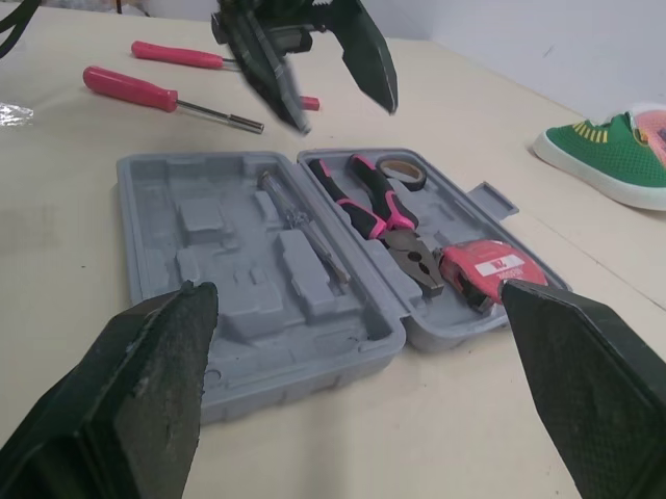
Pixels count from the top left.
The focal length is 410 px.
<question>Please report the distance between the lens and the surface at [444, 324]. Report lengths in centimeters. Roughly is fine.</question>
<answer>23 centimeters.</answer>
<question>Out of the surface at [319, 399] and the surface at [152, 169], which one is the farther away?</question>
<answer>The surface at [152, 169].</answer>
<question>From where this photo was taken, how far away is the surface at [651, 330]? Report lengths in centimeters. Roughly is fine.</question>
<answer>27 centimeters.</answer>
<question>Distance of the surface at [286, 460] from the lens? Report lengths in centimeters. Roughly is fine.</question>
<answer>16 centimeters.</answer>
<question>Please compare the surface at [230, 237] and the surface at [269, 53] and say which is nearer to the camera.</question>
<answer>The surface at [269, 53].</answer>
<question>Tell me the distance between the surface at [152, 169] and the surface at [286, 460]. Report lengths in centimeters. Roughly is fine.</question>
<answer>21 centimeters.</answer>
